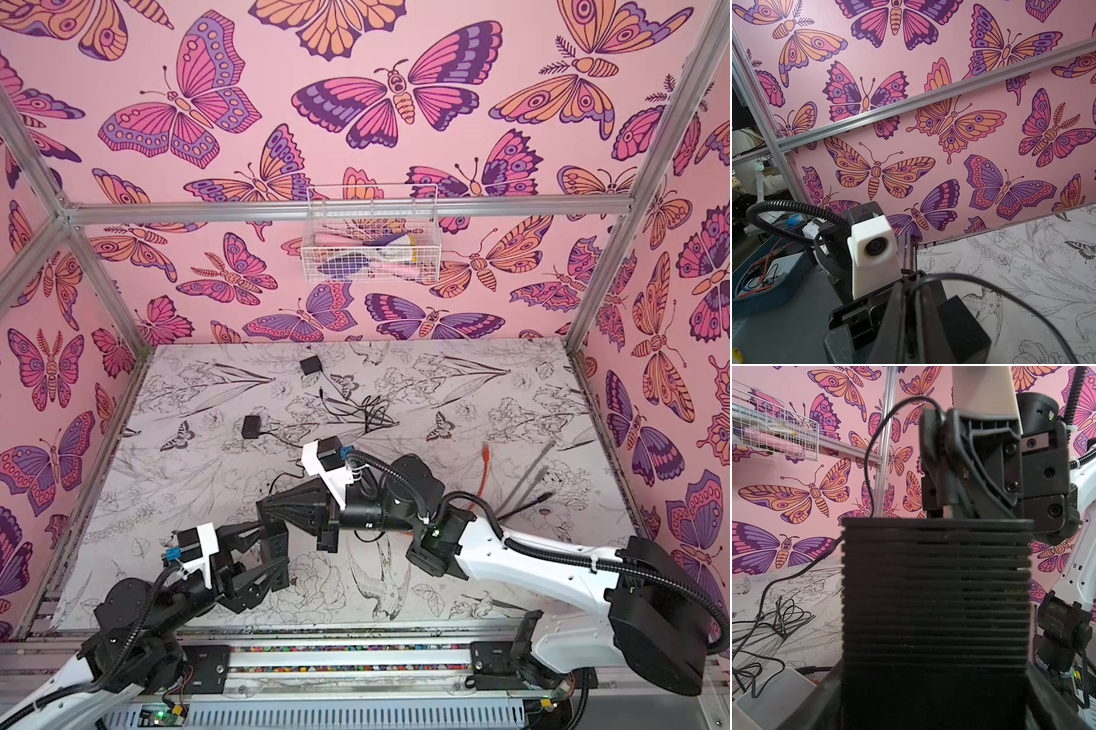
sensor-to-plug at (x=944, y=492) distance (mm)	83
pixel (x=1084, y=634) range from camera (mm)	350
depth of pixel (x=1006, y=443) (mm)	116
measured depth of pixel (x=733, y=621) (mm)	432
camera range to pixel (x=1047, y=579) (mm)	665
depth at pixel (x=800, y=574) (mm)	669
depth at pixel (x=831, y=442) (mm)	716
